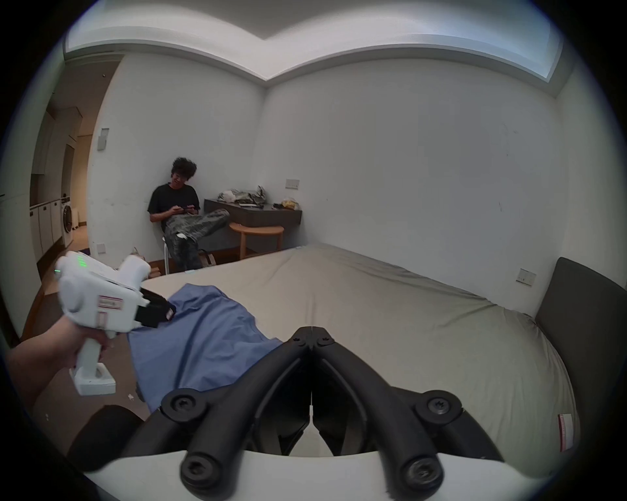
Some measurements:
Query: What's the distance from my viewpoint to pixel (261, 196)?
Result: Roughly 1.86 m from the viewpoint.
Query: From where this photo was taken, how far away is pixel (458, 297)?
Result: Depth: 0.91 m.
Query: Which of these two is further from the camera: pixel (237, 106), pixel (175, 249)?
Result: Probably pixel (237, 106).
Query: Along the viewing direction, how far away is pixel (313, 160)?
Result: 1.60 m, roughly.
